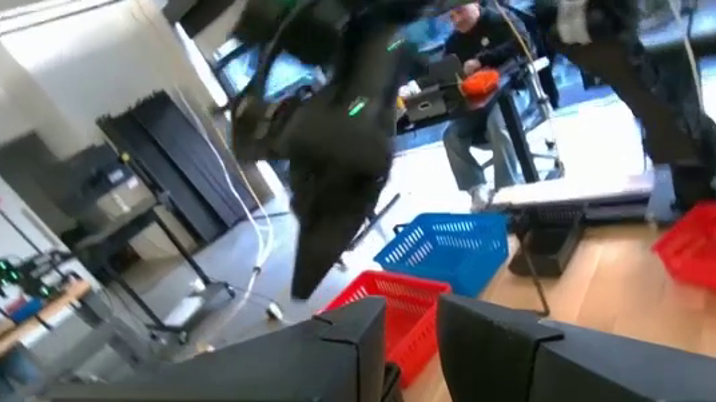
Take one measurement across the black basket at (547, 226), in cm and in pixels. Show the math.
True size ≈ 8.9 cm
Edges: (522, 239), (578, 243)
Size in the image = √((578 − 522)² + (243 − 239)²) = 56 px
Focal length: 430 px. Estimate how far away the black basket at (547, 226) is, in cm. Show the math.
Depth = focal length × true size ÷ size in the image = 430 × 8.9 ÷ 56 = 68.3 cm
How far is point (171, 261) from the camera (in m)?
3.262
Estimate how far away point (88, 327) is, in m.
2.296
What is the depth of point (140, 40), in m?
3.708
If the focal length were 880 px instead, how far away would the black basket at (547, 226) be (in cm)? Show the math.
Depth = focal length × true size ÷ size in the image = 880 × 8.9 ÷ 56 = 139.9 cm
